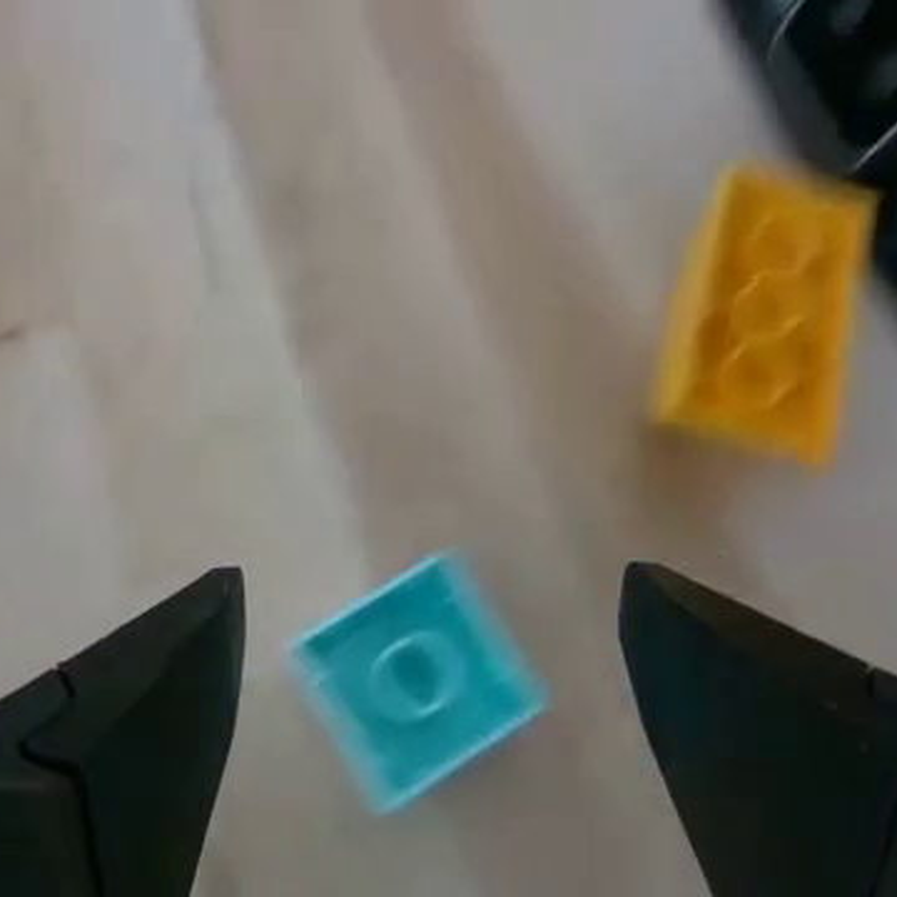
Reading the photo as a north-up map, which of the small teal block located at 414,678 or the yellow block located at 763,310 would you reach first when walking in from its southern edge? the small teal block
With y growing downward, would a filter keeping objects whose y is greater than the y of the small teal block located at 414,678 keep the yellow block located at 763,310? no
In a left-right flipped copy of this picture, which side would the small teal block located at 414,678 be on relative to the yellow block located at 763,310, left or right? right
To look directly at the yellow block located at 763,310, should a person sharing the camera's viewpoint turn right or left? right
